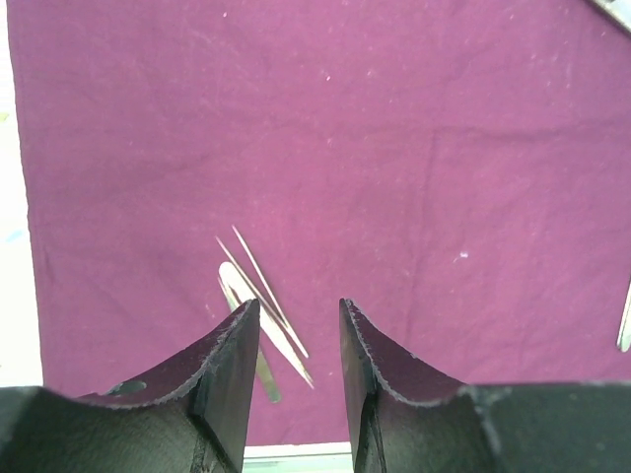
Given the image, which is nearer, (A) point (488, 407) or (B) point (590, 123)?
(A) point (488, 407)

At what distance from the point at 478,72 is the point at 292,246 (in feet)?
0.677

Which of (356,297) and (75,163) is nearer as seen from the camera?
(75,163)

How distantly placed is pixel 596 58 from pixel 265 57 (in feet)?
0.906

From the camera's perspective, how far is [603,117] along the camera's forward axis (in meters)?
0.332

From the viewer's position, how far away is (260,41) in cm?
27.9

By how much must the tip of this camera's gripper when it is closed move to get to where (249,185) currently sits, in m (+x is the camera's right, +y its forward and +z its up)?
(-0.048, 0.151, 0.066)

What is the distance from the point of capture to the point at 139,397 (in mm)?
63

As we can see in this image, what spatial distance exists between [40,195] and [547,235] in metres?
0.419

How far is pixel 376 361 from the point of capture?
86mm

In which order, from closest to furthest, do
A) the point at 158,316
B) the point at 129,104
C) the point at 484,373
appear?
1. the point at 129,104
2. the point at 158,316
3. the point at 484,373

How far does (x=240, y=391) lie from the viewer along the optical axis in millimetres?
104

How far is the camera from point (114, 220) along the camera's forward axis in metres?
0.290

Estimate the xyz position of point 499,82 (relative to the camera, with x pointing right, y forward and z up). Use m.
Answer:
(0.145, 0.312, 0.129)

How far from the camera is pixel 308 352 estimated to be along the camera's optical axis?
33.8cm

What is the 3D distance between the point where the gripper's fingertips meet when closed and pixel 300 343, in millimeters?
197

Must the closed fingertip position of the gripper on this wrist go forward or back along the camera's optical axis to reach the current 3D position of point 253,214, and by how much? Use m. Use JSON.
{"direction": "forward", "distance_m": 0.157}

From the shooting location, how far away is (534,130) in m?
0.325

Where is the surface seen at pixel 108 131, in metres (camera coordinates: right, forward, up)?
(-0.154, 0.276, 0.078)

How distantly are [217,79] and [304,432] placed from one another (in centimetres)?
31.1

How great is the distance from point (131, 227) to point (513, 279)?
0.331 m

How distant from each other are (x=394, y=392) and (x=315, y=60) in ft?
0.904

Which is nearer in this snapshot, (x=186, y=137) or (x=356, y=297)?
(x=186, y=137)

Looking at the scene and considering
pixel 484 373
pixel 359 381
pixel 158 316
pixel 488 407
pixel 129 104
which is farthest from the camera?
pixel 484 373

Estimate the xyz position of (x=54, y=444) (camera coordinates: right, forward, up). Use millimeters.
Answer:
(-25, 36, -19)

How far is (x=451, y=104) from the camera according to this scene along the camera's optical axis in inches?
12.18

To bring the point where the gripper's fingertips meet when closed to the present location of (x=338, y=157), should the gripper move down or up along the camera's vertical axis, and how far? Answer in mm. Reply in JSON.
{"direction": "up", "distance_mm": 90}
